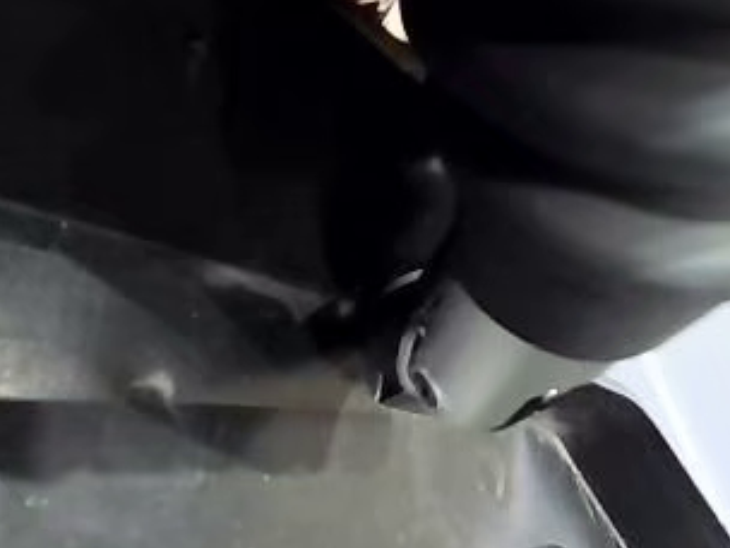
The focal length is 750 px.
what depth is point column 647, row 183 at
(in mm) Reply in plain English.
Relative to the camera, point column 647, row 183 sits at a depth of 88 millimeters.
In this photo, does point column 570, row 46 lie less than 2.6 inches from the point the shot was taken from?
nope
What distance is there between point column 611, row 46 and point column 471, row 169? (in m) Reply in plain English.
The direct distance between point column 611, row 46 and point column 471, row 169 works out to 0.017 meters.
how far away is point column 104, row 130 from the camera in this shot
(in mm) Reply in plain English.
The camera is separated from point column 104, row 130 by 104 millimeters.
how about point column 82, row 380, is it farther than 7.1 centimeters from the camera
yep
